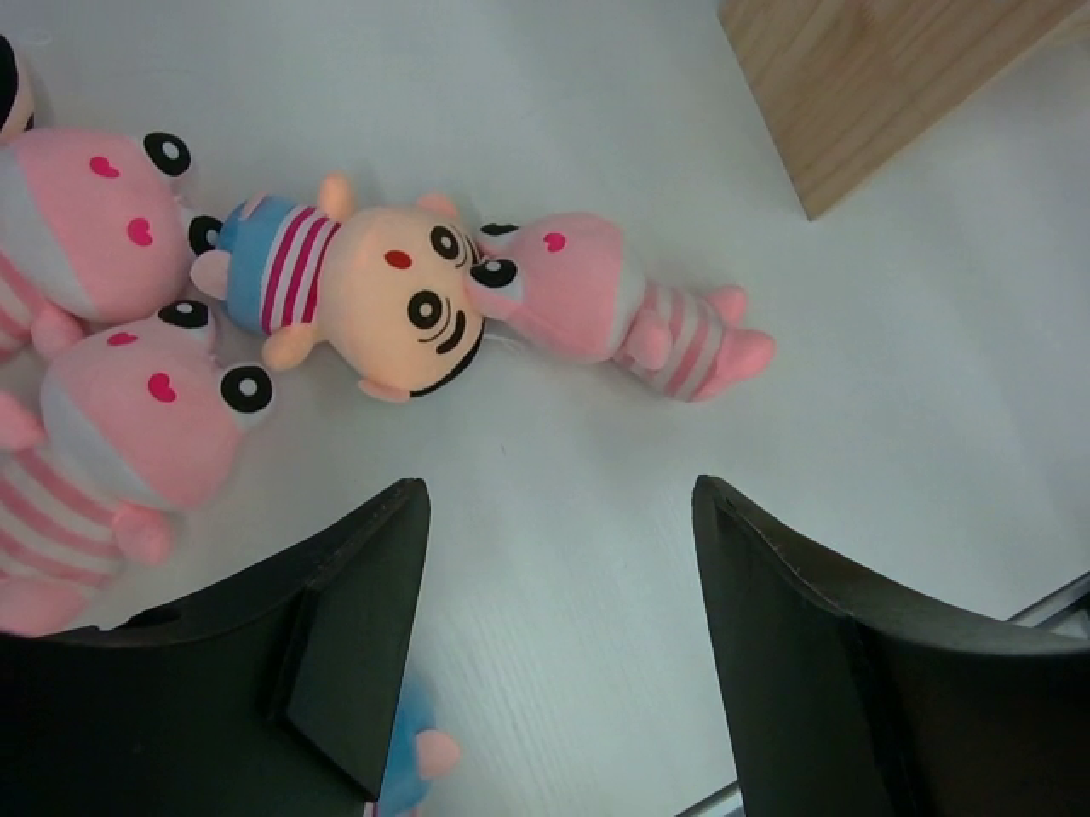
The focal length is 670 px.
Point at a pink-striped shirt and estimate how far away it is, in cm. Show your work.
Pixel: (55, 518)
Opposite edges: (62, 463), (62, 581)
Apparent size = 581 - 463 = 118 px
Real size ~ 6.4 cm
Distance = focal length * real size / apparent size = 670 * 6.4 / 118 = 36.3 cm
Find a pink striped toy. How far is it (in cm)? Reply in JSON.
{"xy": [99, 239], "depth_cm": 37.7}
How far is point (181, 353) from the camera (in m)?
0.374
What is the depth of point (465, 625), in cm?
44.2
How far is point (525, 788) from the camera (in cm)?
43.0
